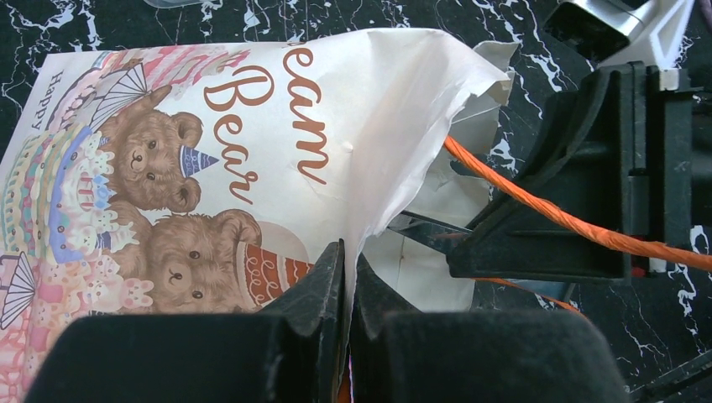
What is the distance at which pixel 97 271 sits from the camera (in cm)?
16.9

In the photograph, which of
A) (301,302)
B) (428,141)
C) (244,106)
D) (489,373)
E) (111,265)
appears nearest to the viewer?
(489,373)

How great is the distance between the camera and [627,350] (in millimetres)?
319

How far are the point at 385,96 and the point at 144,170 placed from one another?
11.2 cm

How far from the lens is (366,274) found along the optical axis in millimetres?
103

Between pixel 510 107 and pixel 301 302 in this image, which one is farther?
pixel 510 107

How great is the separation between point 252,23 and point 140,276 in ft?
0.940

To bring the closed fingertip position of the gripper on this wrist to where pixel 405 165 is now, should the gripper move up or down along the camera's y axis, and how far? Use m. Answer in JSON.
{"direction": "up", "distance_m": 0.032}

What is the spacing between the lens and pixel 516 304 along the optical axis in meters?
0.318

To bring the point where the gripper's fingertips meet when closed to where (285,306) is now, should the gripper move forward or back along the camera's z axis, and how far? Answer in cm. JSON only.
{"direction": "back", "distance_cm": 6.7}

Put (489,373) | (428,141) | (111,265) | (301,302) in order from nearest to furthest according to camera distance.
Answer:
(489,373)
(301,302)
(428,141)
(111,265)

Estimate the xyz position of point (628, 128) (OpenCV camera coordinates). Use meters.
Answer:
(0.123, -0.034, 0.158)

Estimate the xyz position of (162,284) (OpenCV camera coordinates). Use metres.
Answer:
(-0.085, 0.036, 0.163)

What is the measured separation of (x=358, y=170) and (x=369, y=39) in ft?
0.168

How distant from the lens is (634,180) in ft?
0.528

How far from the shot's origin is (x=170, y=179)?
159 millimetres

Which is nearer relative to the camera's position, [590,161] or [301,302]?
[301,302]

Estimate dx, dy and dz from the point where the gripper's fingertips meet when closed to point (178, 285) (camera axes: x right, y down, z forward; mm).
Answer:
(-75, 17, 13)

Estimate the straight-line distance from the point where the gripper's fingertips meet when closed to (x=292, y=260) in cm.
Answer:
2.2

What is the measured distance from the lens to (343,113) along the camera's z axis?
5.68 inches

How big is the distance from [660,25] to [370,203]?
0.172 metres

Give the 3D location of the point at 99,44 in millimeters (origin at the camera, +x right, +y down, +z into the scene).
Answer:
(-232, -149, 333)

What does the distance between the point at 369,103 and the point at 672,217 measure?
0.141 m

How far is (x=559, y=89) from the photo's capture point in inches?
14.93

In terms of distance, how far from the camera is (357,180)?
0.140 metres

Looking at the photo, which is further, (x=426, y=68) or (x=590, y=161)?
(x=590, y=161)

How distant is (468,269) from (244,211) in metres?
0.117
